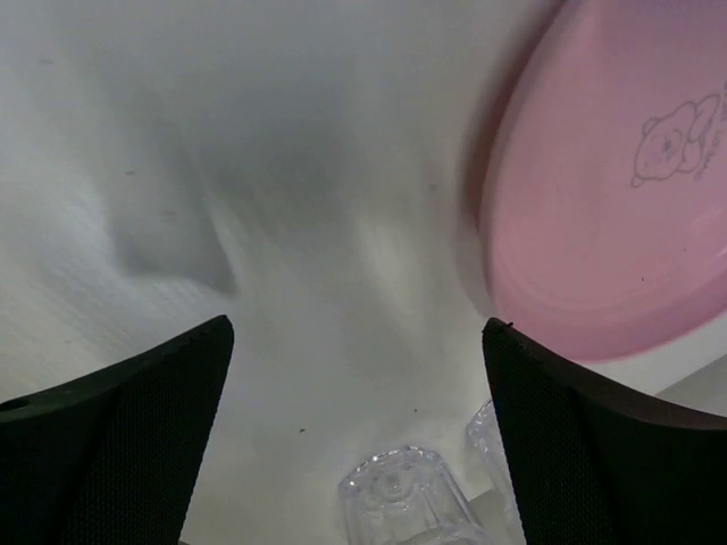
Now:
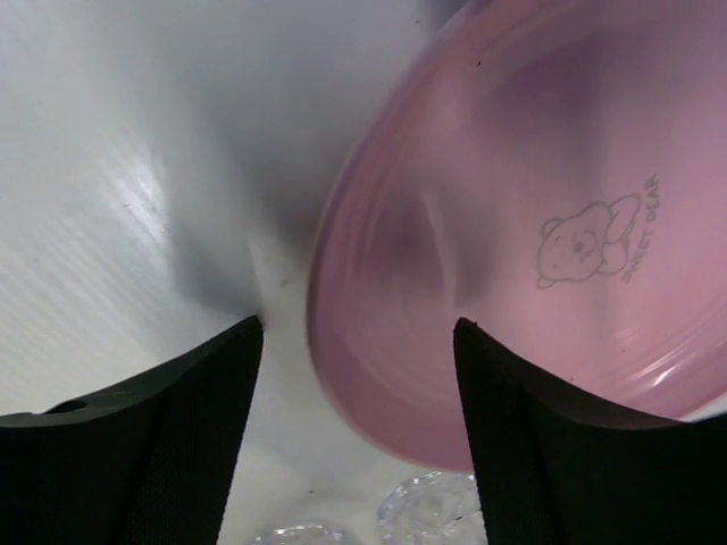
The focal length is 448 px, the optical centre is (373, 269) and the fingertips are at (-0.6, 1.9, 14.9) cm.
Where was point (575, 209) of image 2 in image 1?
[670, 109]
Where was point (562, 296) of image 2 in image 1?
[649, 193]
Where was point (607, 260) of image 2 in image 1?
[686, 159]
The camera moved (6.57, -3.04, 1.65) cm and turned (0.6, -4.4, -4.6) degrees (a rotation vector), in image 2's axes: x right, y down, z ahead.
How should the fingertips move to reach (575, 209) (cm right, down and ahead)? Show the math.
Same point in image 1: (670, 109)
Lens distortion: small
Without the rotation = (670, 109) rotated by (-0.6, 4.4, 4.6) degrees = (734, 132)
Disparity in x = 734 - 575 = 159 px
Pixels from centre = 734 - 373 = 361 px
Depth = (focal length * move right - pixels from centre * move ahead) / disparity = (448 * 6.57 - 361 * 1.65) / 159 = (2943.36 - 595.65) / 159 = 2347.71 / 159 = 14.8 cm
Right of the camera = (x - centre x) * depth / focal length = (575 - 373) * 14.8 / 448 = 6.7 cm
Down from the camera = (y - centre y) * depth / focal length = (209 - 269) * 14.8 / 448 = -2.0 cm
From the fingertips = (right, down, depth) - fingertips = (6.7, -2.0, 14.8) - (-0.6, 1.9, 14.9) = (7.3, -3.9, -0.1) cm
Would the fingertips close on that exact spot? no
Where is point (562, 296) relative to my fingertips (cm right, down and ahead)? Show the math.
Same point in image 1: (649, 193)
Lens distortion: small
Without the rotation = (649, 193) rotated by (-0.6, 4.4, 4.6) degrees = (704, 219)
Disparity in x = 704 - 562 = 142 px
Pixels from centre = 704 - 373 = 331 px
Depth = (focal length * move right - pixels from centre * move ahead) / disparity = (448 * 6.57 - 331 * 1.65) / 142 = (2943.36 - 546.15) / 142 = 2397.21 / 142 = 16.9 cm
Right of the camera = (x - centre x) * depth / focal length = (562 - 373) * 16.9 / 448 = 7.1 cm
Down from the camera = (y - centre y) * depth / focal length = (296 - 269) * 16.9 / 448 = 1.0 cm
From the fingertips = (right, down, depth) - fingertips = (7.1, 1.0, 16.9) - (-0.6, 1.9, 14.9) = (7.7, -0.9, 2.0) cm
Would the fingertips close on that exact spot? no
